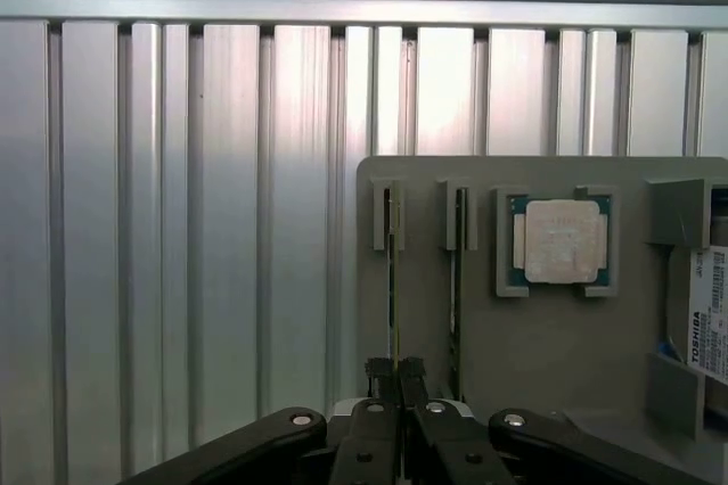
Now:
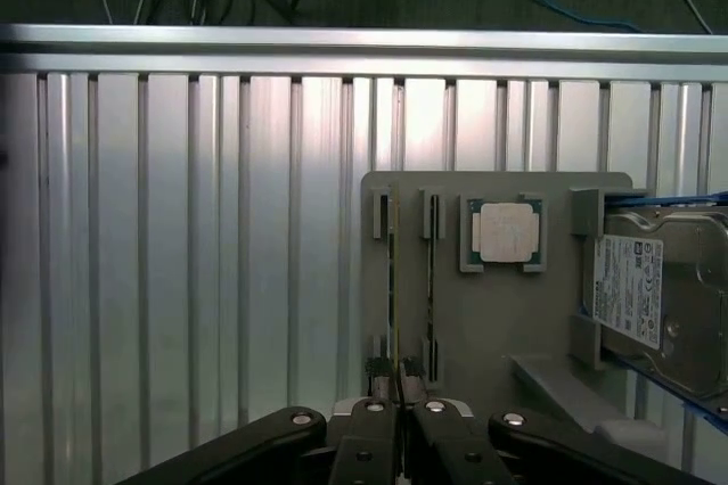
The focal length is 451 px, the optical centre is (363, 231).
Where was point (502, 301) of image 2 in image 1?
[554, 336]
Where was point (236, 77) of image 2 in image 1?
[184, 27]
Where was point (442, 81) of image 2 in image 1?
[469, 31]
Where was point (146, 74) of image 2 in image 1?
[59, 22]
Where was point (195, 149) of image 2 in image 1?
[128, 127]
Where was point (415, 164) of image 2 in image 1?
[431, 146]
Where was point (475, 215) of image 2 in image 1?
[518, 218]
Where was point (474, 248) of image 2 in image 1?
[516, 264]
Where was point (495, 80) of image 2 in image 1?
[542, 30]
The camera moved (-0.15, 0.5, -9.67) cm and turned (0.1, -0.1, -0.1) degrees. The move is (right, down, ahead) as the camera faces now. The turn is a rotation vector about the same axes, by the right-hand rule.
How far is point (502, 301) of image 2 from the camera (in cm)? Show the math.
Match in image 1: (554, 336)
Lens distortion: small
Without the rotation = (554, 336) rotated by (-0.1, 0.1, 0.1) degrees = (555, 337)
Shift in x = 555 − 502 = 53 px
Pixels from centre = 555 − 363 = 192 px
Depth = (focal length × move right − pixels from centre × move ahead) / shift = (451 × (-0.15) − 192 × (-9.67)) / 53 = (-67.65 − (-1856.64)) / 53 = 1788.99 / 53 = 33.8 cm
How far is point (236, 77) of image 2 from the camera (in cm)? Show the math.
Match in image 1: (184, 27)
Lens distortion: small
Without the rotation = (184, 27) rotated by (-0.1, 0.1, 0.1) degrees = (185, 28)
Shift in x = 185 − 236 = -51 px
Pixels from centre = 185 − 363 = -178 px
Depth = (focal length × move right − pixels from centre × move ahead) / shift = (451 × (-0.15) − (-178) × (-9.67)) / (-51) = (-67.65 − 1721.26) / (-51) = -1788.91 / (-51) = 35.1 cm
